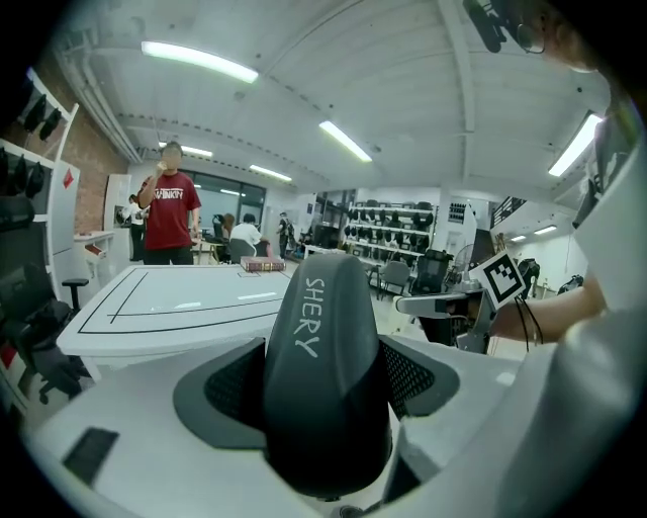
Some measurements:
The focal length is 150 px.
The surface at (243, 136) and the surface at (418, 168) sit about 3.78 m from each other.
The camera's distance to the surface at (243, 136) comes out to 2.47 m.
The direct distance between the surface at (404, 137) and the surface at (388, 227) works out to 1.74 m.
